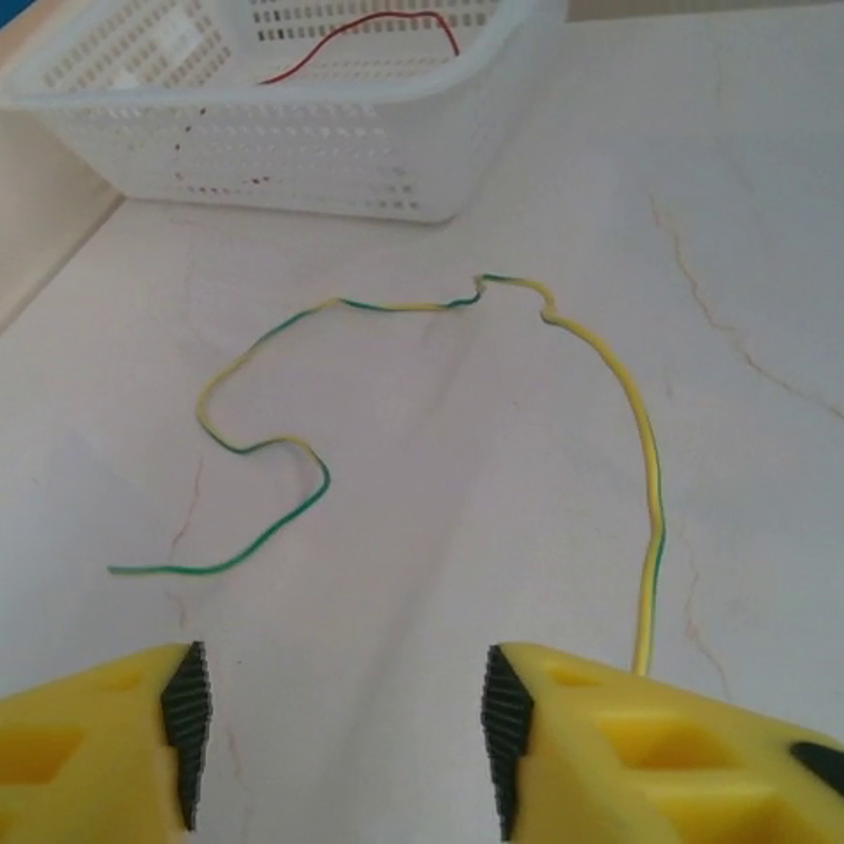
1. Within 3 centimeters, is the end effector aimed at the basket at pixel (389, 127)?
no
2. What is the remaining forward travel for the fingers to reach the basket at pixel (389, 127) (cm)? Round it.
around 28 centimeters
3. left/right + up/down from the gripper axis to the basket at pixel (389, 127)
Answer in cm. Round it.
right: 2 centimeters and up: 6 centimeters
